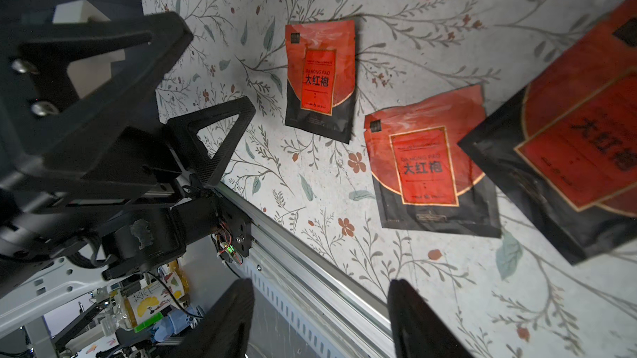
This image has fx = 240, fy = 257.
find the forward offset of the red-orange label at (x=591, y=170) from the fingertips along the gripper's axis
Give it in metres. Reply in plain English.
The forward offset of the red-orange label at (x=591, y=170) from the gripper's fingertips along the gripper's axis is 0.034 m.
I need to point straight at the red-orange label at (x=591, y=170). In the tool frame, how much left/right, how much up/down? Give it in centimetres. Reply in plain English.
Aligning the claw with the red-orange label at (x=591, y=170) in the tool frame takes 12.5 cm right and 3.3 cm up.
